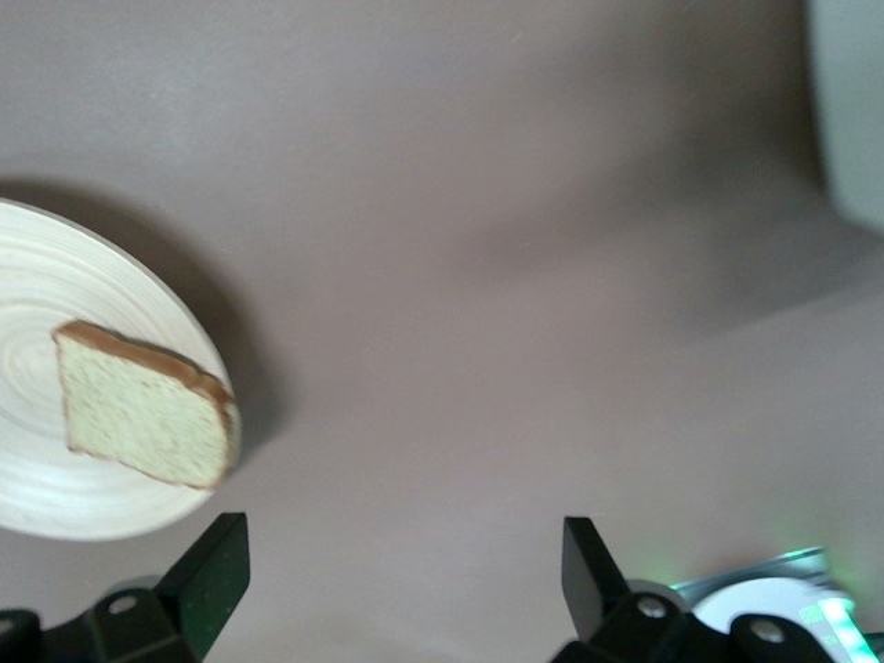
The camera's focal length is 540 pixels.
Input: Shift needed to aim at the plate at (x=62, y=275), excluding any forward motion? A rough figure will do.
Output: 251 millimetres left, 76 millimetres up.
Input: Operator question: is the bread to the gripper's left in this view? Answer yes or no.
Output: Yes.
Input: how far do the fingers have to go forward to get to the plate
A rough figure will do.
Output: Roughly 214 millimetres.
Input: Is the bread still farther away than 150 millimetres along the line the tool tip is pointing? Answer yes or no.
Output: Yes.
